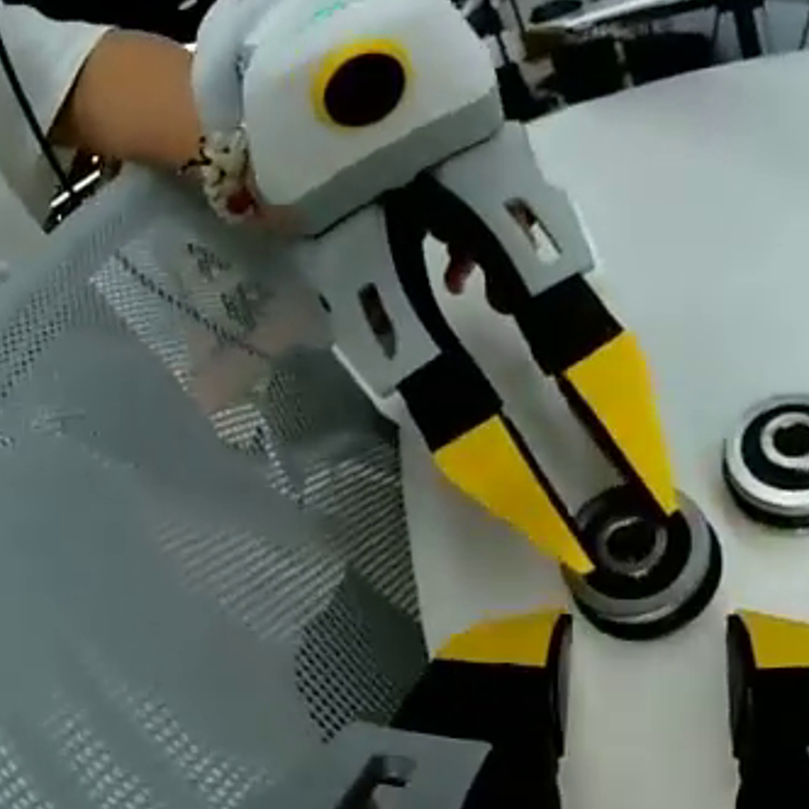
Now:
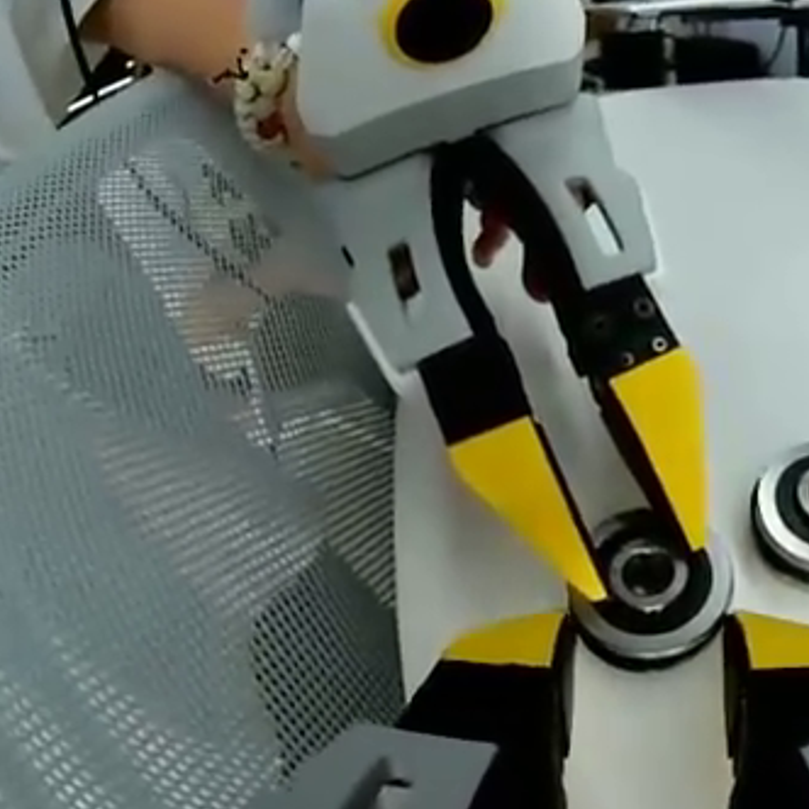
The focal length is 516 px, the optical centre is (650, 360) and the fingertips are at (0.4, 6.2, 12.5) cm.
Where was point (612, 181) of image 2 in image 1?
[544, 196]
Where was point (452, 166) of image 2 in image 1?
[401, 210]
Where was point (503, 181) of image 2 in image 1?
[450, 214]
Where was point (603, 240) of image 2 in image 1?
[544, 249]
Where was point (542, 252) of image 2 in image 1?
[495, 270]
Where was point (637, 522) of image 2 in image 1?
[615, 498]
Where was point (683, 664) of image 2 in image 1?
[675, 631]
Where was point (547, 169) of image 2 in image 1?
[485, 196]
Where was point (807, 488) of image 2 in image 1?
[770, 439]
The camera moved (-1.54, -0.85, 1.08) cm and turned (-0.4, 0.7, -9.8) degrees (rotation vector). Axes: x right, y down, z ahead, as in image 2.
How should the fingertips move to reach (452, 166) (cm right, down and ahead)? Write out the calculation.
Match in image 1: (401, 210)
Lens distortion: too large to triangulate
Estimated depth ≈ 13.9 cm
Right of the camera ≈ -6.0 cm
Down from the camera ≈ -5.8 cm
Offset = (right, down, depth) − fingertips = (-6.0, -5.8, 13.9) − (0.4, 6.2, 12.5) = (-6.4, -12.0, 1.4) cm
Between the fingers? no
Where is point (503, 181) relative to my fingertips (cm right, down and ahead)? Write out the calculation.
Match in image 1: (450, 214)
Lens distortion: too large to triangulate
Estimated depth ≈ 13.8 cm
Right of the camera ≈ -4.3 cm
Down from the camera ≈ -5.1 cm
Offset = (right, down, depth) − fingertips = (-4.3, -5.1, 13.8) − (0.4, 6.2, 12.5) = (-4.7, -11.3, 1.3) cm
Between the fingers? no
